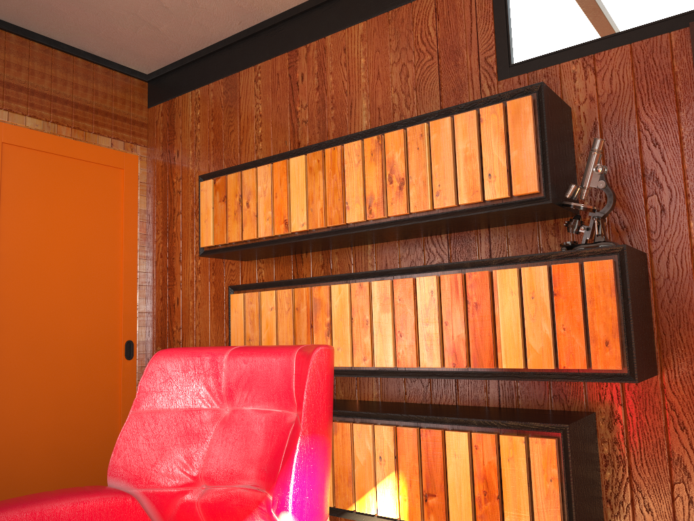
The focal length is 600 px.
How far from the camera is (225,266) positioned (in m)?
3.15

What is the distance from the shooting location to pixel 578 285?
1.76 metres

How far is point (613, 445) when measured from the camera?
1968mm

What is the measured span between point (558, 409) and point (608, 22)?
1.36 m

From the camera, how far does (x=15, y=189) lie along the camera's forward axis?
9.87 ft

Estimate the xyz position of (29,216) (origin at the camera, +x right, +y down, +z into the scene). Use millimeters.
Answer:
(-1612, -222, 3052)

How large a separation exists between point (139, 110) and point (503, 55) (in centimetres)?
227

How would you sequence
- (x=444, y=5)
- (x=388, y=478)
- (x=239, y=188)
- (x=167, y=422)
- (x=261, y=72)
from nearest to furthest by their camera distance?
(x=167, y=422), (x=388, y=478), (x=444, y=5), (x=239, y=188), (x=261, y=72)

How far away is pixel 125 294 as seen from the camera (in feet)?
11.3

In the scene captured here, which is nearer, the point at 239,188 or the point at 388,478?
the point at 388,478

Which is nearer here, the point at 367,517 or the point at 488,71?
the point at 367,517

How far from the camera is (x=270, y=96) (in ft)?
9.99

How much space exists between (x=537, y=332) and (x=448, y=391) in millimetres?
614

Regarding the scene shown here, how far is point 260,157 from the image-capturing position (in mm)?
3052

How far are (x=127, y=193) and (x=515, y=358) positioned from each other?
2541 mm

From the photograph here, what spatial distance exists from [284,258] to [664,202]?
1646mm

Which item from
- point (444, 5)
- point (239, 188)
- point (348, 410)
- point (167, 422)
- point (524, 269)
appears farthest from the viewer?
point (239, 188)

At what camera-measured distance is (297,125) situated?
2918mm

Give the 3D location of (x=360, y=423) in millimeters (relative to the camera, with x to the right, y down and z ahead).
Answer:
(51, 595, 2193)

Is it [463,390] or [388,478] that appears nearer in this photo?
[388,478]

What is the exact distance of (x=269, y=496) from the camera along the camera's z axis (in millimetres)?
1351

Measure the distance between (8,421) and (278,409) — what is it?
82.1 inches

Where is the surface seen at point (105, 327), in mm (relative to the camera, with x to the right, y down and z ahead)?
(-1338, 370, 3327)
